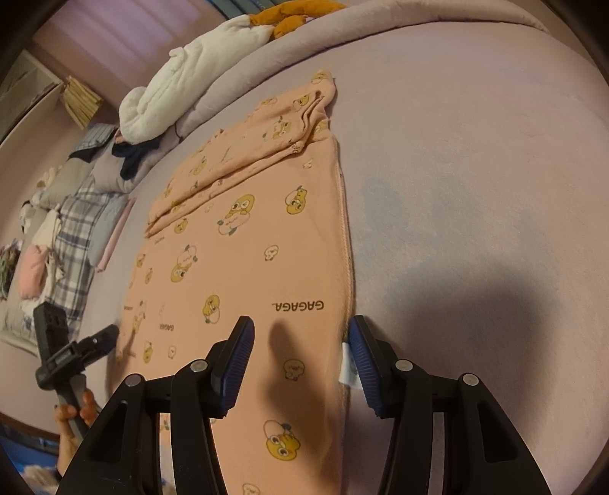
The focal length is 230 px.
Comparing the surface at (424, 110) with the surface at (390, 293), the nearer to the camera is the surface at (390, 293).
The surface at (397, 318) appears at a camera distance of 4 in.
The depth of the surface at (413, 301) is 4 in.
